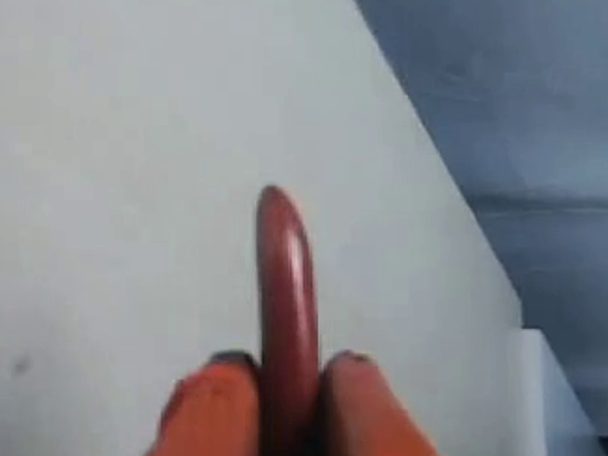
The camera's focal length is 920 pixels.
I want to know how far the surface at x=79, y=384 is from the camera. (in millimetres)
223 mm.

What depth does the camera see the surface at x=32, y=157 at (millimetres)?
210 mm.

Estimate how far from the lens the surface at x=32, y=221 is. (in millimetres)
209 mm.

Camera distance of the surface at x=174, y=124 (millimetres)?
279 mm.

Estimate how far from the lens the surface at x=304, y=413 is. (in millimetres)
112 mm.

